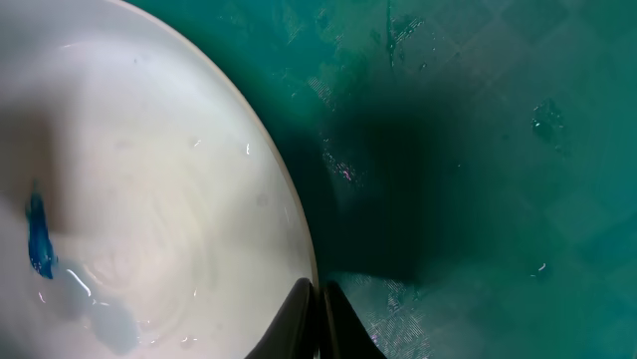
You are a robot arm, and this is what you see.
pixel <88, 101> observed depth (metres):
0.121
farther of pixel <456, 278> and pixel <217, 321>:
pixel <217, 321>
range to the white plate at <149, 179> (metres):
0.120
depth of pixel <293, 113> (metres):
0.105
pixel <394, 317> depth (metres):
0.107
